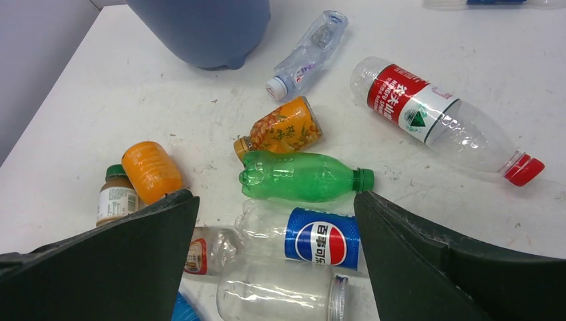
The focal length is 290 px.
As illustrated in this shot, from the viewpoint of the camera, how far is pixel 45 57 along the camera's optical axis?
676 mm

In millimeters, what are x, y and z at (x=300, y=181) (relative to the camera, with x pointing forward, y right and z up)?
(339, 22, -25)

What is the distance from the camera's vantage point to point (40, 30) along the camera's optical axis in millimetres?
662

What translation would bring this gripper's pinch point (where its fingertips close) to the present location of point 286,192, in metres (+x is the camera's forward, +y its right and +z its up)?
(0.194, 0.009, -0.020)

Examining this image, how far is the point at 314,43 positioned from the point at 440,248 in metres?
0.439

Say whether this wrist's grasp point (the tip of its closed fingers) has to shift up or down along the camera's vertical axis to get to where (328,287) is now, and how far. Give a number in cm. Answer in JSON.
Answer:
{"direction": "down", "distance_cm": 10.5}

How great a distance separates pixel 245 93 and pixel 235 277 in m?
0.299

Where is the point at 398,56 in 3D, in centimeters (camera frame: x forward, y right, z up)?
(43.6, 17.8, 15.7)

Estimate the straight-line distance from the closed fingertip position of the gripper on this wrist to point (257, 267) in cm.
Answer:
19.0

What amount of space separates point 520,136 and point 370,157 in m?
0.173

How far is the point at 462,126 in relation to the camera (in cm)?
30.7

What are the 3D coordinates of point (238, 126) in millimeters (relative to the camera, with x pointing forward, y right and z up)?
(462, -67, 54)

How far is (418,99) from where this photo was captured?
325 mm

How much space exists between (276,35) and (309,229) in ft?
1.245

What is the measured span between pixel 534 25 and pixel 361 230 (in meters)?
0.457

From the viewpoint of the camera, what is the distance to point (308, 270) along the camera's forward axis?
300 mm

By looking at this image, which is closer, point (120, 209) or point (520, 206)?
point (520, 206)

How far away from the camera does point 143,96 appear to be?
0.559 m

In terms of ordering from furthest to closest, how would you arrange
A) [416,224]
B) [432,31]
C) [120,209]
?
[432,31]
[120,209]
[416,224]

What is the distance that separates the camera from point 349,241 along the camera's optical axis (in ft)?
0.936

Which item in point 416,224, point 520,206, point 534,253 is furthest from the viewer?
point 520,206

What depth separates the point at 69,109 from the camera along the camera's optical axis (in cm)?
60.9

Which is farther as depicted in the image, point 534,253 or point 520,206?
point 520,206

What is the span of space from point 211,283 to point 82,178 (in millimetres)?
325

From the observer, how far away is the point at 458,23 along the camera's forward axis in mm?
431

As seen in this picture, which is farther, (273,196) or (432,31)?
(432,31)

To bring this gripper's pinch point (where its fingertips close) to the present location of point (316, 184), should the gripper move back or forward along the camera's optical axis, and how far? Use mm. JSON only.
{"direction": "forward", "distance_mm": 188}
